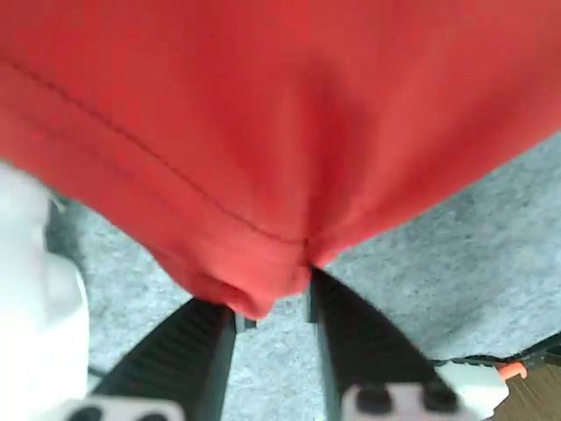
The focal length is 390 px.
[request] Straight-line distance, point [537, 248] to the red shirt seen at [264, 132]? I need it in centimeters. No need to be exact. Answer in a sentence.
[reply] I get 14 centimetres.
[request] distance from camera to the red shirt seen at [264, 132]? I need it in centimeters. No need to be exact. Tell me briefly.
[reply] Somewhere near 9 centimetres.
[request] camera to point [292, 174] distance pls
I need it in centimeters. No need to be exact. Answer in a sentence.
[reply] I'd estimate 10 centimetres.
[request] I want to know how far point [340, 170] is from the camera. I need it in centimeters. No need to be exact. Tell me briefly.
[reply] Looks like 10 centimetres.
